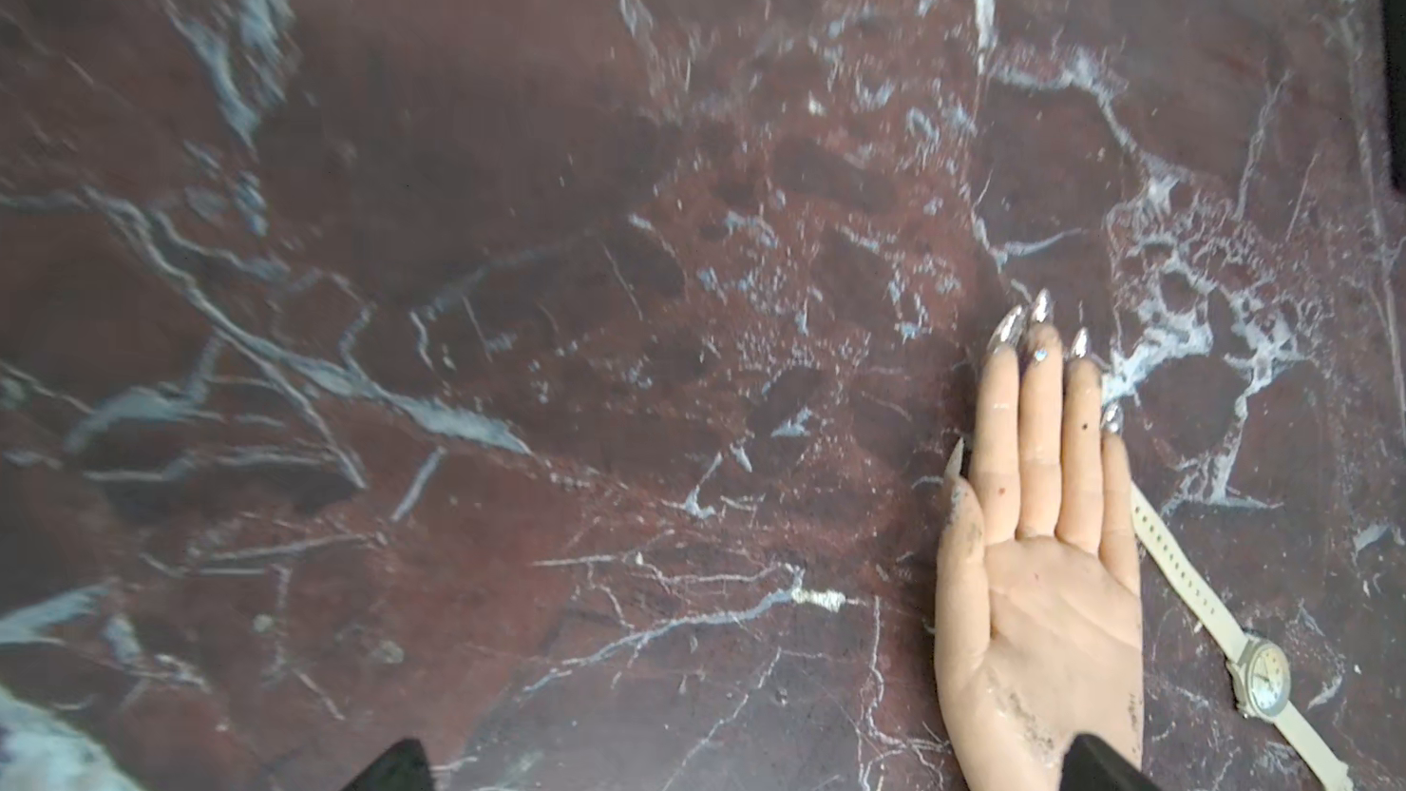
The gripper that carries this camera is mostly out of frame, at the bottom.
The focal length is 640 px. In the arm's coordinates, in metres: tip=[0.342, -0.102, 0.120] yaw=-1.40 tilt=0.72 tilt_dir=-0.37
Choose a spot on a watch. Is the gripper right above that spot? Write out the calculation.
Watch: pixel (1264, 676)
Spot straight below the gripper: (596, 627)
Offset right in the image: about 0.304 m
Offset up in the image: about -0.042 m
Image right, in the arm's axes = (cos(yaw), sin(yaw)) = (cos(-1.40), sin(-1.40)) = (0.170, -0.985)
Image up, in the arm's axes = (-sin(yaw), cos(yaw)) = (0.985, 0.170)
Move = offset right * image right + offset up * image up = 0.304 * (0.170, -0.985) + (-0.042) * (0.985, 0.170) = (0.010, -0.307) m
New position = tip + move = (0.342, -0.102) + (0.010, -0.307) = (0.352, -0.409) m
Distance to move = sqrt(0.010^2 + (-0.307)^2) = 0.307 m
Lined up (within 0.02 m)? 0.307 >= 0.02, so no
